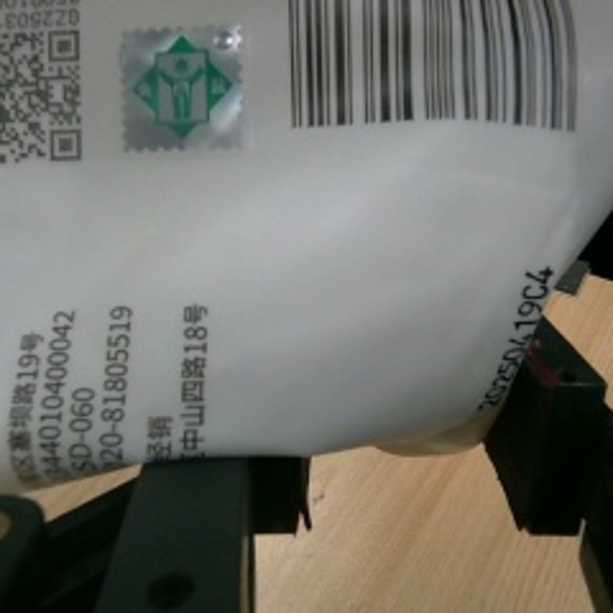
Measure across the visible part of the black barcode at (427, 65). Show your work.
Real size ~ 3.2 cm
Edge pixels: (292, 65), (575, 65)
Size in pixels = 575 - 292 = 283 px
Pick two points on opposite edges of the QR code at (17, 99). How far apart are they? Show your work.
Real size ~ 1.4 cm
Edge pixels: (17, 34), (17, 162)
Size in pixels = 162 - 34 = 128 px
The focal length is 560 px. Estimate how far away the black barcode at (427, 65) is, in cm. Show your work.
Depth = focal length * real size / size in pixels = 560 * 3.2 / 283 = 6.3 cm
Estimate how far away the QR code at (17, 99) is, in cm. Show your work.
Depth = focal length * real size / size in pixels = 560 * 1.4 / 128 = 6.1 cm
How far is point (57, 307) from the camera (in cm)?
6.1
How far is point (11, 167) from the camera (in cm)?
6.2
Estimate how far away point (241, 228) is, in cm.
6.1
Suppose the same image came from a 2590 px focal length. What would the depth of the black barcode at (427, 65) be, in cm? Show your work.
Depth = focal length * real size / size in pixels = 2590 * 3.2 / 283 = 29.3 cm
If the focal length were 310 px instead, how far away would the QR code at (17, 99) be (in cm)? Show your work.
Depth = focal length * real size / size in pixels = 310 * 1.4 / 128 = 3.4 cm
